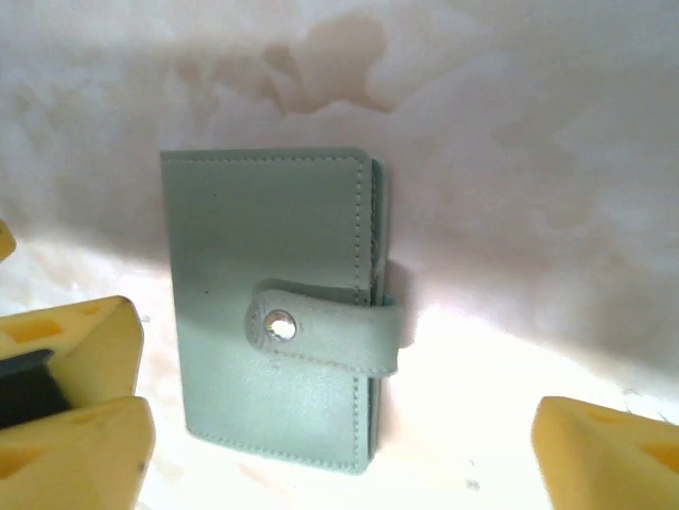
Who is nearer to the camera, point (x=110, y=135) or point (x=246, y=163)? Point (x=246, y=163).
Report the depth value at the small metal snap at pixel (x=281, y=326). Around 4.9 inches.
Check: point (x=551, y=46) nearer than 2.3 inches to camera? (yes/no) No.
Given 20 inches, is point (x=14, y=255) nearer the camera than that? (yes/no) Yes.
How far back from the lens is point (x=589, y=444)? Around 2.9 inches.
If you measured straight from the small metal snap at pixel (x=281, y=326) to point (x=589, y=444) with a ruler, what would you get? Around 3.2 inches.
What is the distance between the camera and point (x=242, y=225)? Around 5.0 inches.
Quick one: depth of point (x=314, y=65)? Around 4.9 inches.
